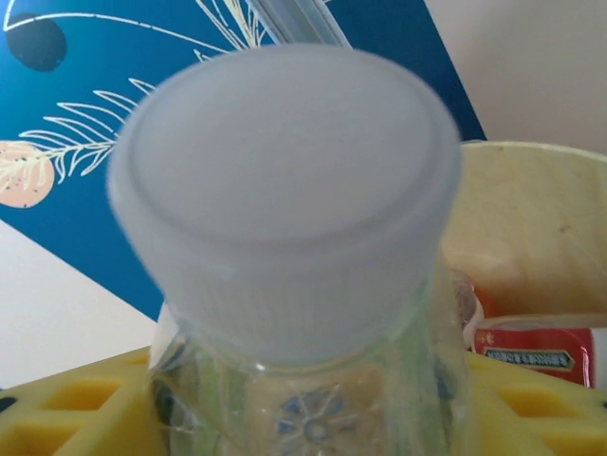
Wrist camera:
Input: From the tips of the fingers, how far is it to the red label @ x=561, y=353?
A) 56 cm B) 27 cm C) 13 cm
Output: C
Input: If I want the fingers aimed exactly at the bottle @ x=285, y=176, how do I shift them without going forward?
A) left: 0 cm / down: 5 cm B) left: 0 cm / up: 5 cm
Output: B
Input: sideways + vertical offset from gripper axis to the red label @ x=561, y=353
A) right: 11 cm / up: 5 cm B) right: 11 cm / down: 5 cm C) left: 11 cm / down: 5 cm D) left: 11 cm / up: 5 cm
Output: B
